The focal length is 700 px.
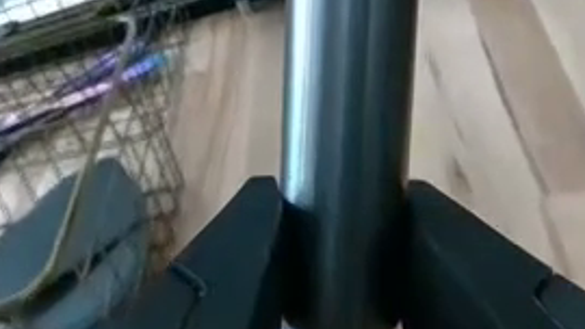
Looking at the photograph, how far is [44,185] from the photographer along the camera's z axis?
1.889 ft

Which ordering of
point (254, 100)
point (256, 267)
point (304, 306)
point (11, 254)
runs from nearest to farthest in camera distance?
point (256, 267) → point (304, 306) → point (11, 254) → point (254, 100)

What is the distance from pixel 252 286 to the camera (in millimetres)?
73

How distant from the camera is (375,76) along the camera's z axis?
93 millimetres

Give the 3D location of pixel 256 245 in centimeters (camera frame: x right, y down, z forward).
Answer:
(-0.4, 0.9, 8.3)

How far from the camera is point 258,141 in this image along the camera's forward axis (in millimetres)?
526

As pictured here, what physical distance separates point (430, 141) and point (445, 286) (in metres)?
0.389

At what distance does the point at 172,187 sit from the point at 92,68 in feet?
0.727

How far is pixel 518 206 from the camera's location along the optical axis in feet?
1.326

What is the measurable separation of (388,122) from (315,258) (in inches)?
0.83

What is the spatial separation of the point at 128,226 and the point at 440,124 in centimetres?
21.9

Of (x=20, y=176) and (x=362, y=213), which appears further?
(x=20, y=176)

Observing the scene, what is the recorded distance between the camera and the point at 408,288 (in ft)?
0.321

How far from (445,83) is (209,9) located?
0.289 m

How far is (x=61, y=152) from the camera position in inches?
23.70

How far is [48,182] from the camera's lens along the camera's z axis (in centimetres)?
57.4

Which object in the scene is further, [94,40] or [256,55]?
[94,40]

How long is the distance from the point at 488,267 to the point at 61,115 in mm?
612

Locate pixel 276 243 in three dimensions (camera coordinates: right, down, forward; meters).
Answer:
(-0.002, 0.010, 0.088)

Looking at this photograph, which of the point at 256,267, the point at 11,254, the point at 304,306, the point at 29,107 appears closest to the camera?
the point at 256,267

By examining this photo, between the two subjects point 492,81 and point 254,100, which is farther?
point 254,100

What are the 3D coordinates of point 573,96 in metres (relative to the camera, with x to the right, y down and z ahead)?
(0.179, -0.044, 0.450)

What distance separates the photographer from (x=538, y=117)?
0.447 m
